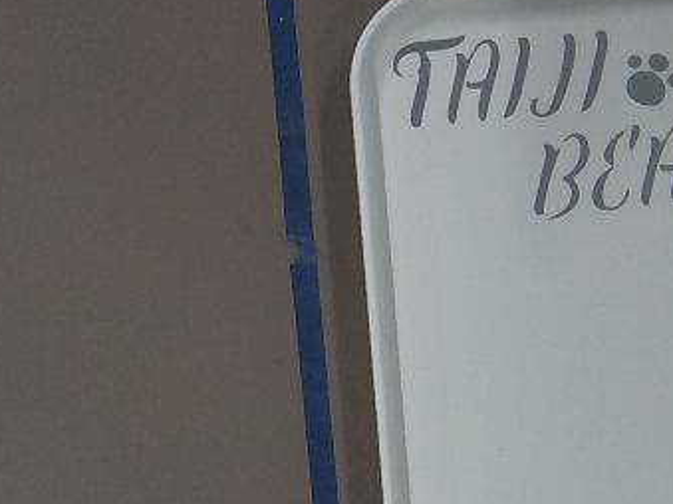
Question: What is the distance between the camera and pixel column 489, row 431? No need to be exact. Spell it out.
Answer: thirty-five centimetres

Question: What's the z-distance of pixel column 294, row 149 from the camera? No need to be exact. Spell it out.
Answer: thirty-four centimetres

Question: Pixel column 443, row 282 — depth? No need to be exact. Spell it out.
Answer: thirty-five centimetres

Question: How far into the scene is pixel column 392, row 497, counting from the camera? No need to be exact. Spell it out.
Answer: thirty-four centimetres

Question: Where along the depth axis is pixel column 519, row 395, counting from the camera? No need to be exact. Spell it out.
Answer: thirty-five centimetres

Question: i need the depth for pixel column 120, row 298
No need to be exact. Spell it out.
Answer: thirty-four centimetres

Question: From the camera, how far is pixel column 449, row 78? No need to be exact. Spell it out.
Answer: thirty-five centimetres

